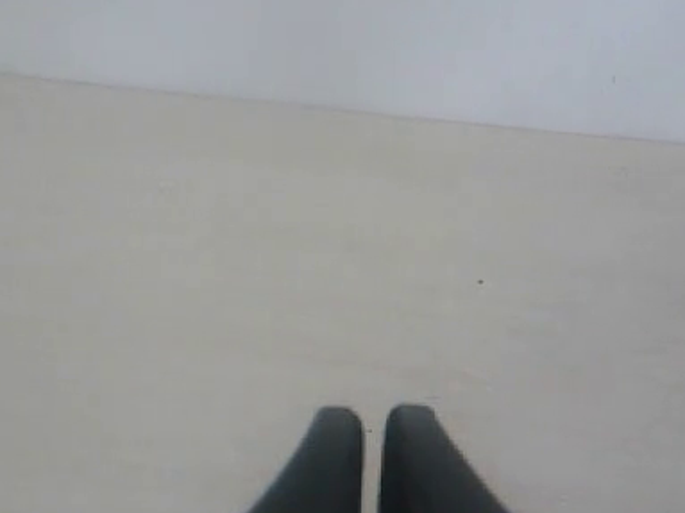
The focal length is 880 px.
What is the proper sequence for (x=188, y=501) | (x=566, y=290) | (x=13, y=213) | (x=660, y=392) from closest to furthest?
(x=188, y=501), (x=660, y=392), (x=566, y=290), (x=13, y=213)

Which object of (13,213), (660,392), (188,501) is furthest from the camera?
(13,213)

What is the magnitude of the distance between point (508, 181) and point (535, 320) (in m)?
0.17

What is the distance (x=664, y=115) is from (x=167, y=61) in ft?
1.27

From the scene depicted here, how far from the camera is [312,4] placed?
0.66m

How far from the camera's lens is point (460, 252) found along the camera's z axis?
0.52 metres

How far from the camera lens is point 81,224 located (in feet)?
1.77

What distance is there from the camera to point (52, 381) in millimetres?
413

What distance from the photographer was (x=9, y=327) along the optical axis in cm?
44.8

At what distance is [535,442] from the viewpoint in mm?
380

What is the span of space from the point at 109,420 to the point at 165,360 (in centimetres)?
4.6

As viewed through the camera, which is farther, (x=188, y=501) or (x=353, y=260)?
(x=353, y=260)

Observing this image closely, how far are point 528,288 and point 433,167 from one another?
0.522 feet

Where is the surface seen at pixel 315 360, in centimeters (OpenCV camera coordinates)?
(-1.3, 5.1, 42.8)

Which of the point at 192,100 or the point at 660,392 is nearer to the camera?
the point at 660,392

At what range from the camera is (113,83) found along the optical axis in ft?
2.38

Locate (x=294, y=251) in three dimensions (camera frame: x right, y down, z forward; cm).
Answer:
(-2.8, -0.3, 51.6)

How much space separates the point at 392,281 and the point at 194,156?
204 millimetres

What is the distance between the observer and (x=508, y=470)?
36.5 centimetres

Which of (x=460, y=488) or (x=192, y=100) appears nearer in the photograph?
(x=460, y=488)

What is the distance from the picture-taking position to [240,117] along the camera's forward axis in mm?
686

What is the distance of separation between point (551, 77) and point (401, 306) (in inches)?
11.02

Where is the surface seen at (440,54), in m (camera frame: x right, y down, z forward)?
(0.074, -0.152, 0.664)
